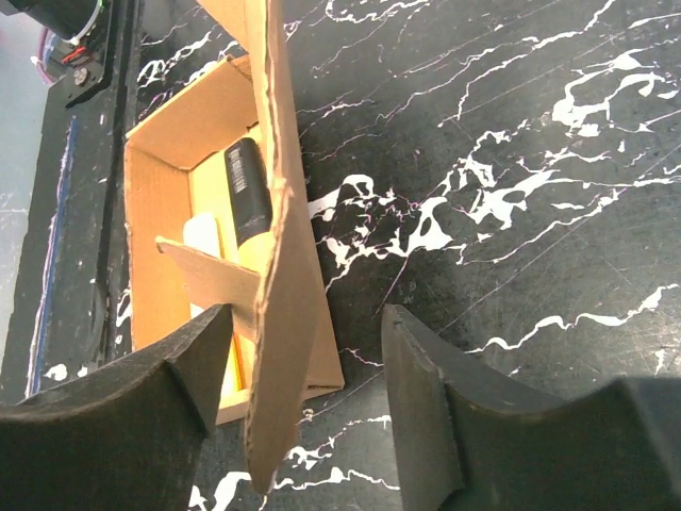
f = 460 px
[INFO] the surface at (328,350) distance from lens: 22.8 centimeters
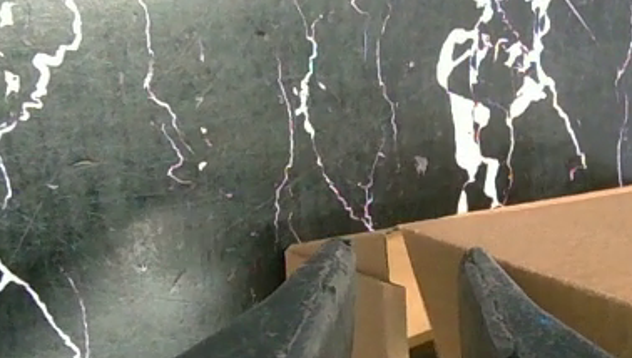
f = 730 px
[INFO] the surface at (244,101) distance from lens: 19.7 centimeters
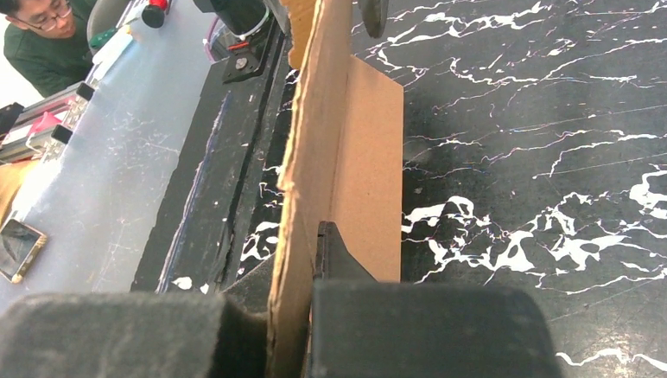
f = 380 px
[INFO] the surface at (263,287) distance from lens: 8.4 centimeters
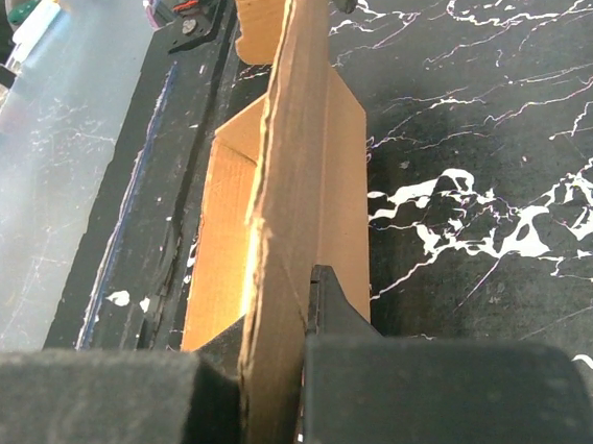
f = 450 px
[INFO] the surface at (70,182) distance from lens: 51.7 centimeters
